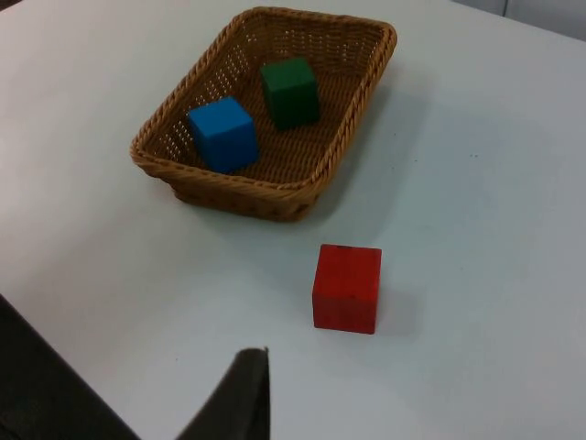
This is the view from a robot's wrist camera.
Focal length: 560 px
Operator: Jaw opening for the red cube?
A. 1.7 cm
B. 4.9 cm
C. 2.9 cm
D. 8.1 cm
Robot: B. 4.9 cm
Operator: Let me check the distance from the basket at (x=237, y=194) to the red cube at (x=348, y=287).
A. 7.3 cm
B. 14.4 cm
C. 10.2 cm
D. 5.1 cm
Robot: B. 14.4 cm
